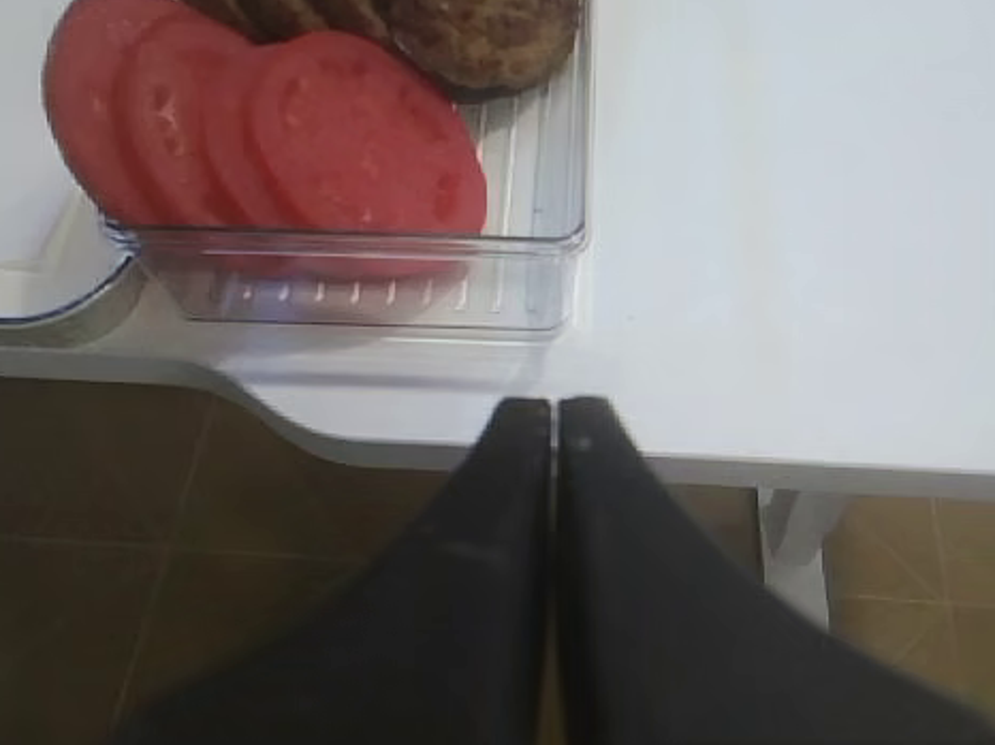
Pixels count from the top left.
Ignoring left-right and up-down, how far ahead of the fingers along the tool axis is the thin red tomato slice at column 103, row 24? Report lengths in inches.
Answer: Approx. 7.6 inches.
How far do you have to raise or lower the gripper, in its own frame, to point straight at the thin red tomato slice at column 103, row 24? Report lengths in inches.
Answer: Up: 0.8 inches.
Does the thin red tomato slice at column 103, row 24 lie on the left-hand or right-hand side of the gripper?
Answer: Left.
